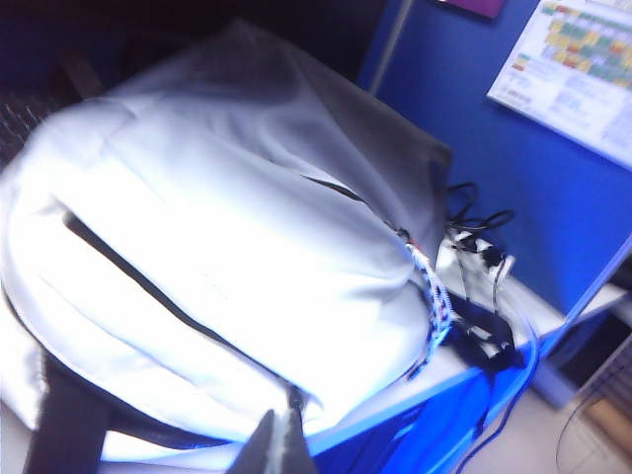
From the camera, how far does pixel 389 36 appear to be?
94.4 cm

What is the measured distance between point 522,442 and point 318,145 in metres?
1.298

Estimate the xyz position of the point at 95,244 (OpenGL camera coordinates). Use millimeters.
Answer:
(-145, -4, -284)

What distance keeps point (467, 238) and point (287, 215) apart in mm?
463

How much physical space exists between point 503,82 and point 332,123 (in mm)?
478

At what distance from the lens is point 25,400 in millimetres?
257

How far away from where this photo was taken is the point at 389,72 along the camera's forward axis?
3.181ft

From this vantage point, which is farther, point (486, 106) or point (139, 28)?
point (486, 106)

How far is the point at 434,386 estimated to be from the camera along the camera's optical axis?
0.487 m

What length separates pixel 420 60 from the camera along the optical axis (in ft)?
2.985

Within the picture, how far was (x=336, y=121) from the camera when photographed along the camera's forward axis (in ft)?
1.477

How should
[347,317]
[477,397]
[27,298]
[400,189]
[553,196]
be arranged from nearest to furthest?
[27,298] < [347,317] < [400,189] < [477,397] < [553,196]

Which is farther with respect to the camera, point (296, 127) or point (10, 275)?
point (296, 127)

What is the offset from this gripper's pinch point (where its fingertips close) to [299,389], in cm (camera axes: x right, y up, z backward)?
(-0.8, -6.6, -21.4)

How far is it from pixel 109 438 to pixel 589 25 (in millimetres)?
791

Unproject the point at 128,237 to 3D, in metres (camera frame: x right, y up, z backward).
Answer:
(-0.127, 0.000, -0.293)

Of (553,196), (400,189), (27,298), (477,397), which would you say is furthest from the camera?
(553,196)

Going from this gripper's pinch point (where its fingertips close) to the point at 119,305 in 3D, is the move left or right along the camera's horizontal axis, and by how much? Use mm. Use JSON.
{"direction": "left", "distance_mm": 115}

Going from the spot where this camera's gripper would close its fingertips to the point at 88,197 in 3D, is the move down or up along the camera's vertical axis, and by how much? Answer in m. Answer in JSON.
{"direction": "up", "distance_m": 0.064}

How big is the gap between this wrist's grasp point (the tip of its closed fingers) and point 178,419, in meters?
0.216

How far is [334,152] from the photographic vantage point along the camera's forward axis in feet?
1.410

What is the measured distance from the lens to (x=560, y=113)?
710 mm

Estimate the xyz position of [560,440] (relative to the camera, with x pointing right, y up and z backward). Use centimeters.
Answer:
(73.8, -63.4, -140.7)

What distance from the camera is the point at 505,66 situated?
0.776 m

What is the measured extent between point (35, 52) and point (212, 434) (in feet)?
1.735

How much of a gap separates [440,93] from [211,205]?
0.660m
